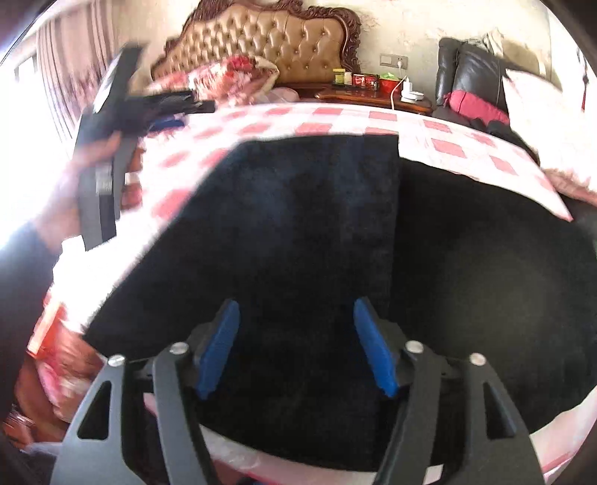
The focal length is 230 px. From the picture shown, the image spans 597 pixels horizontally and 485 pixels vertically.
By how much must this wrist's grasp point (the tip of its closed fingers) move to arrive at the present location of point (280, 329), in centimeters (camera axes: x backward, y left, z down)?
(-0.1, 1.1, 1.3)

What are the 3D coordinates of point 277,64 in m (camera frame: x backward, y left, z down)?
(-1.208, 0.136, -1.242)

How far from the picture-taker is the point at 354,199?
183mm

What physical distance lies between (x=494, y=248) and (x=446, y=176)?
9.6cm

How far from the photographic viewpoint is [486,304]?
4.94 inches

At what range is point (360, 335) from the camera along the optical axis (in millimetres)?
100

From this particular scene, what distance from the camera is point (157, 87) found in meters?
1.16

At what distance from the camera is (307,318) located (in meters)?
0.13

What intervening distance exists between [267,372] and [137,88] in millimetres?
3044

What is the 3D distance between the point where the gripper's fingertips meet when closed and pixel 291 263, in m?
0.04

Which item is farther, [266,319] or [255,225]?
[255,225]

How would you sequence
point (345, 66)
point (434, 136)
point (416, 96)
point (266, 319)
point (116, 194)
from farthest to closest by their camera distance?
point (345, 66), point (416, 96), point (434, 136), point (116, 194), point (266, 319)

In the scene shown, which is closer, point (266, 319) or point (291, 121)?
point (266, 319)

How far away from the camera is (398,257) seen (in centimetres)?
16.4

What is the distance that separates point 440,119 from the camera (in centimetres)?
68.2

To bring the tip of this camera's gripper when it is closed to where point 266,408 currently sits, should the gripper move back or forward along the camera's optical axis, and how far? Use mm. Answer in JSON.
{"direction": "back", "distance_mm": 30}

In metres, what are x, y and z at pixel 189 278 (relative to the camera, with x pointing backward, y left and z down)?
(-0.162, 0.083, 0.025)

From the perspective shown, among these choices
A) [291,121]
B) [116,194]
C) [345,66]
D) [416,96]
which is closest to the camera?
[116,194]

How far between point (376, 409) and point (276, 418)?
0.05m

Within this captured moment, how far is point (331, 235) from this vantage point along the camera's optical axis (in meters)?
0.17

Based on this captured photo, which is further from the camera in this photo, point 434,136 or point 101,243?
point 434,136

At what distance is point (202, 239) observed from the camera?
7.30 inches

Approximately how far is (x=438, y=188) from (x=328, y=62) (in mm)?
1393

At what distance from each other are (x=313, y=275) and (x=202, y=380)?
0.10m

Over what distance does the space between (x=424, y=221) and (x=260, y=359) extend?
0.574ft

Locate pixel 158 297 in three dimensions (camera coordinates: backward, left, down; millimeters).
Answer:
(-151, 107, 39)

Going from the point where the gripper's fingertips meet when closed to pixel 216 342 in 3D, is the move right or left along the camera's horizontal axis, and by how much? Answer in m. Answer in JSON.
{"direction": "left", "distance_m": 0.033}
